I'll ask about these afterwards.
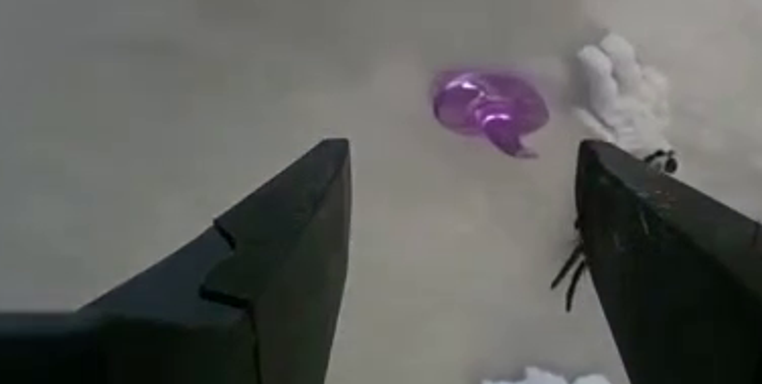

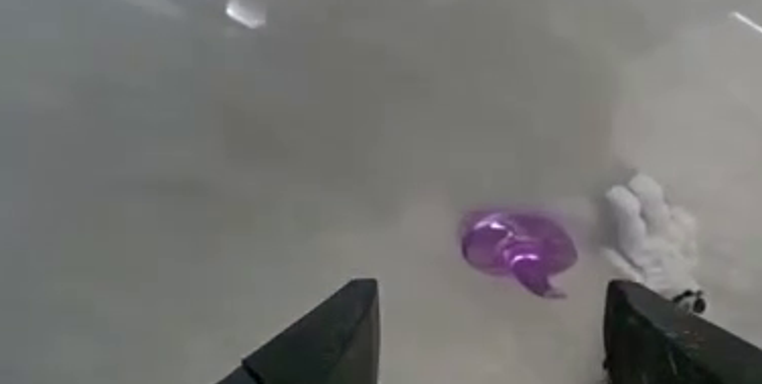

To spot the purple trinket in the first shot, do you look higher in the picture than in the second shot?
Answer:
yes
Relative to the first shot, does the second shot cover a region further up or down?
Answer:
up
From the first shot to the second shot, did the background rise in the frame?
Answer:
no
